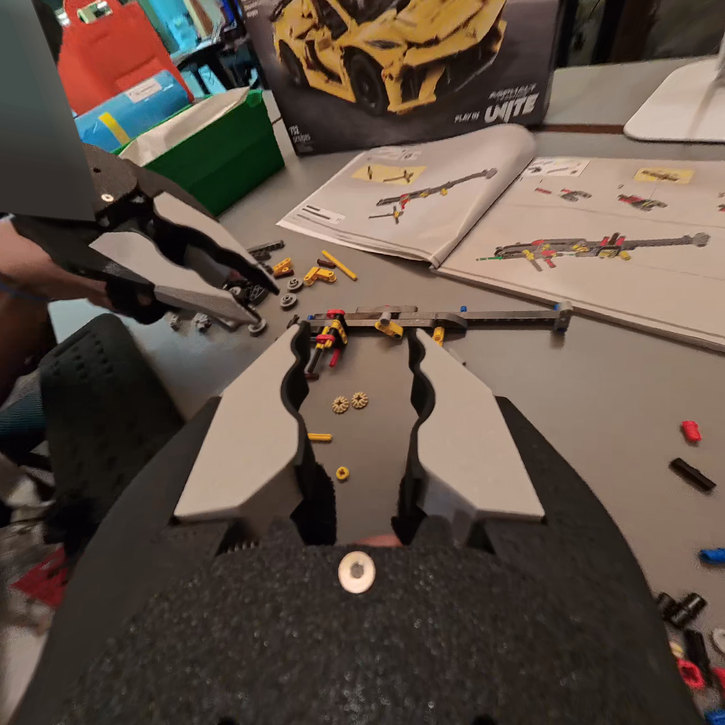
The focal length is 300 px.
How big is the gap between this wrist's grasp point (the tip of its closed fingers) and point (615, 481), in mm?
151

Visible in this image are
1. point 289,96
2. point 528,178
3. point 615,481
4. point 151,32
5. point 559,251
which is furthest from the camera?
point 151,32

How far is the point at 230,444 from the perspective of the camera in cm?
7.7

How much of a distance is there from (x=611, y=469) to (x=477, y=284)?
0.522 ft

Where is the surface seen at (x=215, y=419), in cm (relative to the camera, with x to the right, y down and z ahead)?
(-4.1, 1.6, 8.4)

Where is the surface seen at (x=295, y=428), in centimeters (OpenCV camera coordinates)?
(-1.8, 1.8, 8.1)

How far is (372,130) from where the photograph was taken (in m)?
0.45

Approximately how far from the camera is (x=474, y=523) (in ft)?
0.20

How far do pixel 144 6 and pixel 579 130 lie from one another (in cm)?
673.4

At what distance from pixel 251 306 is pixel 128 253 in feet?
0.47

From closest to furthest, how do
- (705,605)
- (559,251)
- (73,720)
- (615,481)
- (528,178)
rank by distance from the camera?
(73,720) → (705,605) → (615,481) → (559,251) → (528,178)

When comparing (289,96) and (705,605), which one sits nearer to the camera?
(705,605)

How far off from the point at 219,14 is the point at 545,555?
155.71 inches

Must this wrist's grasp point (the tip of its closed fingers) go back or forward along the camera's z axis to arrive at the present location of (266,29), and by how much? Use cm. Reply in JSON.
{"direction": "forward", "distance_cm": 25.6}

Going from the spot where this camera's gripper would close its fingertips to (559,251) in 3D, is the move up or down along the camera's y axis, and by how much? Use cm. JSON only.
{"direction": "up", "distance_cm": 7.5}

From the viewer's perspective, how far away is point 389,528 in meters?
0.17

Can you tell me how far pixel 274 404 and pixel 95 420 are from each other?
0.27m

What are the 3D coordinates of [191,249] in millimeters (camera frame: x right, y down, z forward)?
(-130, -86, 231)

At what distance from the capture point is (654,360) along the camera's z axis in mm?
183

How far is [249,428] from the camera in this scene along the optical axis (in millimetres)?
82

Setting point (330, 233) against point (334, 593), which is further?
point (330, 233)

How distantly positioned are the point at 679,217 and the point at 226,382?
1.274ft

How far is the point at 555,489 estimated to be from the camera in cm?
6.6

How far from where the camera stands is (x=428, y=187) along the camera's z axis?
343 millimetres

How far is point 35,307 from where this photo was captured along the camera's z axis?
243mm

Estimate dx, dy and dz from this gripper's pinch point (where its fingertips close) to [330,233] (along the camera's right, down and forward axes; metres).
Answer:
(-0.038, -0.141, 0.216)
